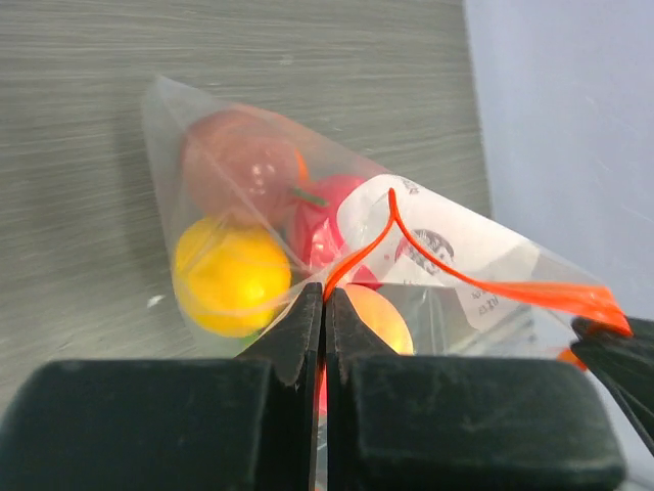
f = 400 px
Prompt: How far back from the lens is the spot at pixel x=66, y=16? A rough figure will do.
Response: 31 cm

Prompt: In three-dimensional space, how far apart are the spot at pixel x=609, y=216 and the spot at pixel x=613, y=91? A rough figure will do.
Response: 17 cm

Prompt: The spot at pixel x=562, y=151 and the spot at pixel x=431, y=160: distance? A rough figure will do.
Response: 21 cm

Prompt: What's the z-distance of the spot at pixel x=40, y=23 from the camera? A rough figure will do.
Response: 30 cm

Prompt: From the viewpoint of this shot, is the spot at pixel x=562, y=151 under 26 cm away? (yes/no)
Response: no

Prompt: Distance of the spot at pixel x=431, y=160 from the lens? A rough figure will do.
Response: 55 cm

Prompt: How far into the scene is the spot at pixel x=613, y=91, counting from the camera? A rough figure will do.
Response: 52 cm

